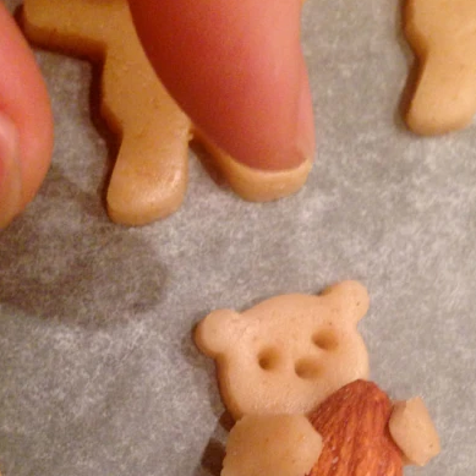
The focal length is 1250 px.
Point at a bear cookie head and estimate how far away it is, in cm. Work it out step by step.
Location: (288, 350)
Endpoints: (217, 372), (365, 313)
Apparent span = sqrt((365 - 217)^2 + (372 - 313)^2) = 159 px
Actual span ≈ 1.8 cm
Depth = focal length * actual span / apparent span = 1250 * 1.8 / 159 = 14.2 cm
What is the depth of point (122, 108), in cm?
14.0
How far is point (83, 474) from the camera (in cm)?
13.9
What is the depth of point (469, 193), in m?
0.15
